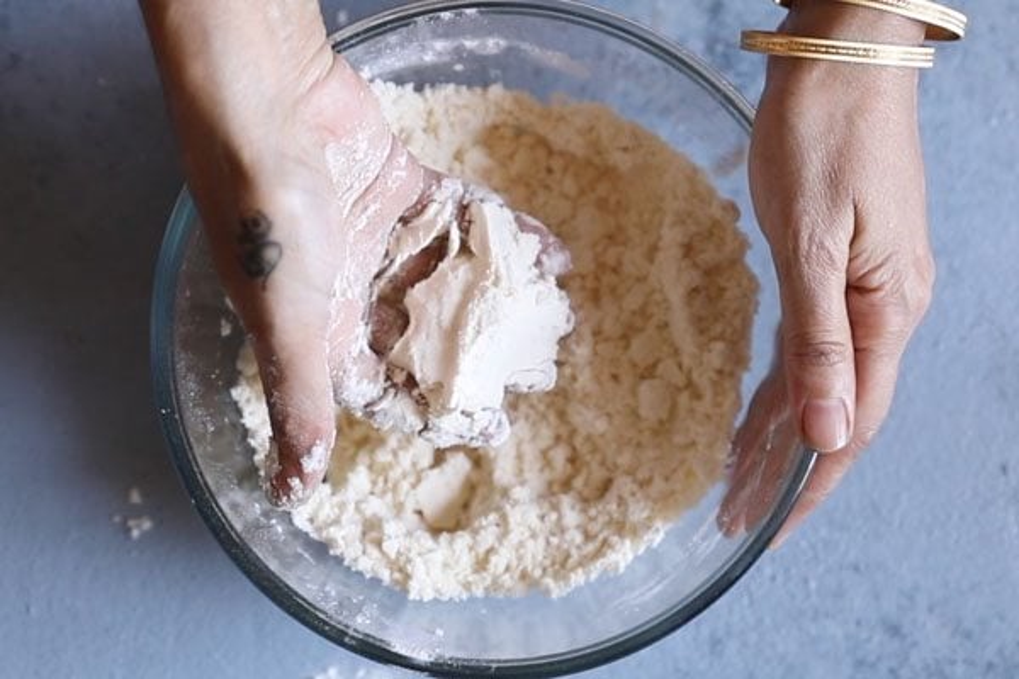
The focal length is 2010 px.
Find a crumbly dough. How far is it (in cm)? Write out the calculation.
Pixel: (605, 386)
Endpoints: (462, 594), (651, 136)
Apparent size = √((651 − 462)² + (594 − 136)²) = 495 px
Actual size ≈ 18.3 cm
Depth = focal length × actual size ÷ apparent size = 2010 × 18.3 ÷ 495 = 74.3 cm
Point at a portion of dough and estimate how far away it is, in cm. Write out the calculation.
Pixel: (469, 314)
Endpoints: (445, 447), (489, 192)
Apparent size = √((489 − 445)² + (447 − 192)²) = 259 px
Actual size ≈ 9.2 cm
Depth = focal length × actual size ÷ apparent size = 2010 × 9.2 ÷ 259 = 71.4 cm
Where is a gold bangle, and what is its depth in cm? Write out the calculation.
Pixel: (836, 50)
Endpoints: (741, 39), (933, 60)
Apparent size = √((933 − 741)² + (60 − 39)²) = 193 px
Actual size ≈ 6.5 cm
Depth = focal length × actual size ÷ apparent size = 2010 × 6.5 ÷ 193 = 67.7 cm
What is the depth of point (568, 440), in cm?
74.6
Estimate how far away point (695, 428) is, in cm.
73.1
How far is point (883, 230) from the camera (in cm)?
67.7
